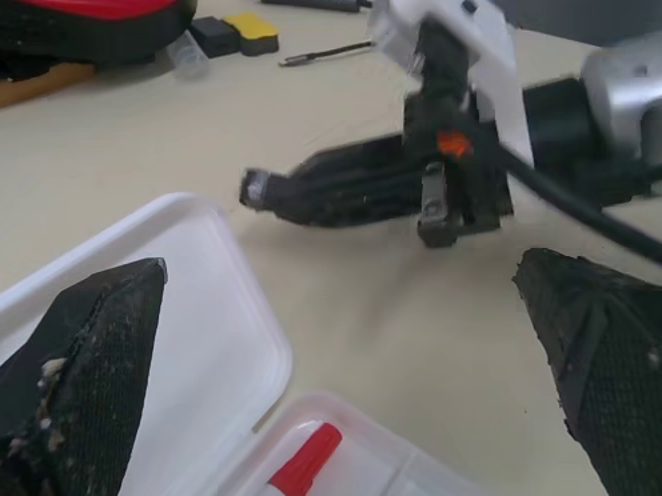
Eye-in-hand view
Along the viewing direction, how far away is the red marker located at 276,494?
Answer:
19.5 cm
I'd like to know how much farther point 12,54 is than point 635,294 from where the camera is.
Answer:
32.1 cm
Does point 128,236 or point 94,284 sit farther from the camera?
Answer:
point 128,236
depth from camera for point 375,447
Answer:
21.4 cm
